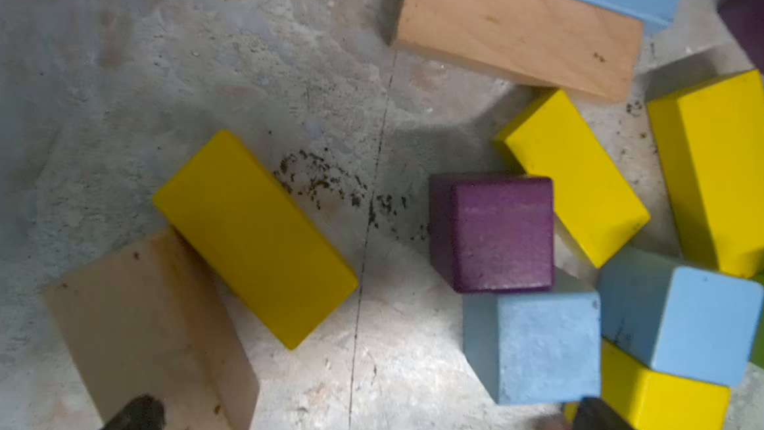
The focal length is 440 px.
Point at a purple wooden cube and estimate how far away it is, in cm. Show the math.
Pixel: (490, 235)
Opposite edges: (492, 173), (492, 292)
Size in pixels = 292 - 173 = 119 px
Real size ~ 3.1 cm
Depth = focal length * real size / size in pixels = 440 * 3.1 / 119 = 11.5 cm
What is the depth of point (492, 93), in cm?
14.9
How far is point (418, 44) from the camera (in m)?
0.13
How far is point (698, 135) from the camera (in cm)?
14.1
